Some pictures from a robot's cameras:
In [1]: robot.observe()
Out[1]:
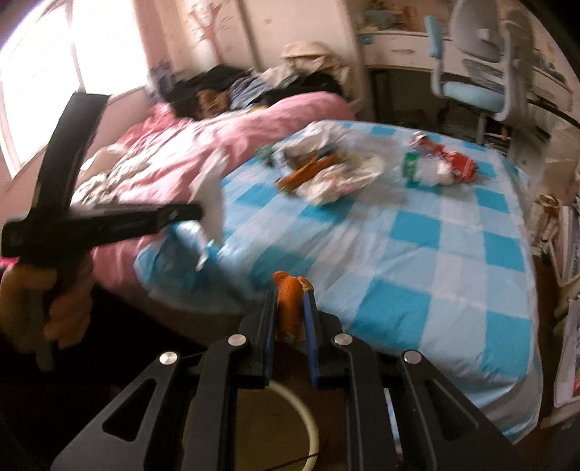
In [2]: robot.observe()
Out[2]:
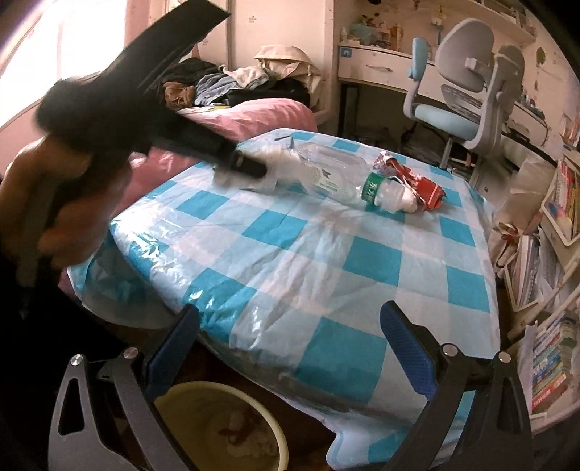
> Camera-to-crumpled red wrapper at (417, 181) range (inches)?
12.5 inches
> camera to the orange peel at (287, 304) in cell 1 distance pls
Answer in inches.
4.6 inches
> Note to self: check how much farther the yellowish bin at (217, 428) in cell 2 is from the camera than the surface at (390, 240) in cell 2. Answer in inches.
5.2 inches
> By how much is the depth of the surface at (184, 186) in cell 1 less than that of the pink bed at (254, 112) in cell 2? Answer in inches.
7.5 inches
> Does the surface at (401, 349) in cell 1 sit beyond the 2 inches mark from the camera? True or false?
true
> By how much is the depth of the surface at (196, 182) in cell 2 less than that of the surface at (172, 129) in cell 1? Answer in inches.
21.8 inches
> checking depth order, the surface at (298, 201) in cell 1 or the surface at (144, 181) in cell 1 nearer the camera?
the surface at (298, 201) in cell 1
